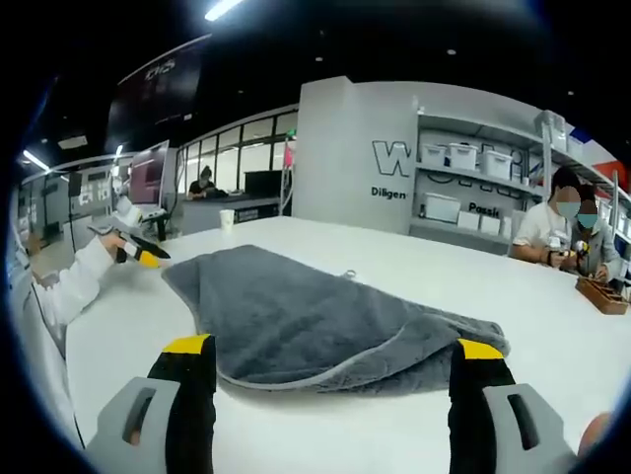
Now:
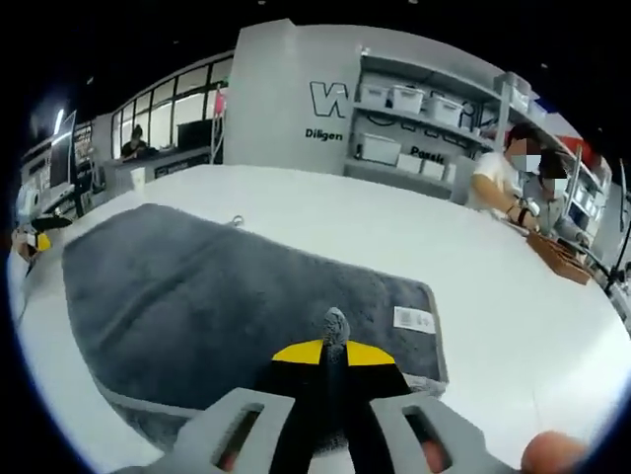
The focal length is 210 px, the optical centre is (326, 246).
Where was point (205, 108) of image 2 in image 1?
[272, 159]
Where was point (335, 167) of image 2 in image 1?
[401, 226]
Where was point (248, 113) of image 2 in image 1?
[316, 168]
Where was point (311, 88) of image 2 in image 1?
[373, 147]
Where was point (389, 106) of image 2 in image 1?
[447, 164]
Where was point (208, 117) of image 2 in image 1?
[275, 168]
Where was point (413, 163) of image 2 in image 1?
[472, 220]
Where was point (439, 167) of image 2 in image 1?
[495, 221]
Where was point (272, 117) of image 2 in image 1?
[339, 174]
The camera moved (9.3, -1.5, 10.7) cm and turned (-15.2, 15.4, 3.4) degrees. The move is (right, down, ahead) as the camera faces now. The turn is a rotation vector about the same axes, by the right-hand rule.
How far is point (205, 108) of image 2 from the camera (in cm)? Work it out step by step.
Match in image 1: (272, 159)
Lens distortion: too large to triangulate
Depth ~ 266.4 cm
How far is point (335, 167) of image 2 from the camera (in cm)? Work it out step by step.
Match in image 1: (401, 226)
Lens distortion: small
Corrected for the turn = (401, 226) rotated by (15.2, -15.4, -3.4) degrees = (341, 167)
Disparity in x = 341 - 335 = 6 px, too small to triangulate
Depth ~ 244.4 cm
